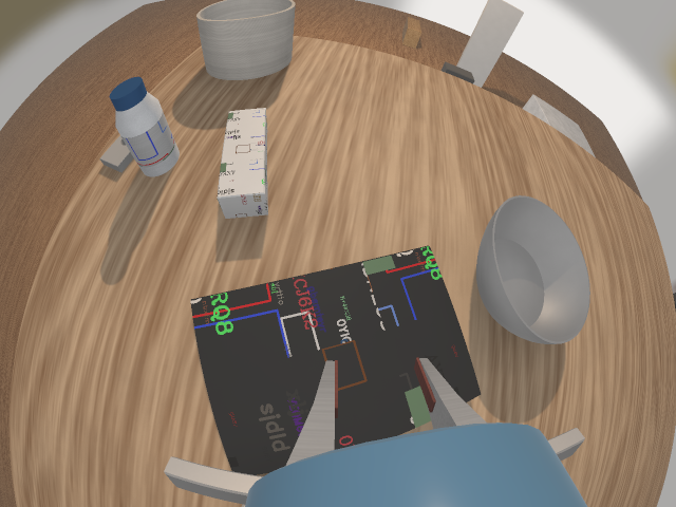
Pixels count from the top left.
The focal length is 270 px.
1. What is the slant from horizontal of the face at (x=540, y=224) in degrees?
72
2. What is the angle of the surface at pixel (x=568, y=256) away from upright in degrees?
14
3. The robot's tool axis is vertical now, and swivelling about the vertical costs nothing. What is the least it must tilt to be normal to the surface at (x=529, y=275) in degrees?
0
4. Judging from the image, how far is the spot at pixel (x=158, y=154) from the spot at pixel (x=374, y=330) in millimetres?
231
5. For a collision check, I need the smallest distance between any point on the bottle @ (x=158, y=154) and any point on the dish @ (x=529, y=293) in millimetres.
277
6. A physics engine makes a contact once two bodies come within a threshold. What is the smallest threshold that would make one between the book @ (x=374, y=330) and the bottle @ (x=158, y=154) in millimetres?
133
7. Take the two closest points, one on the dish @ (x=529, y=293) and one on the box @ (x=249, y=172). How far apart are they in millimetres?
166
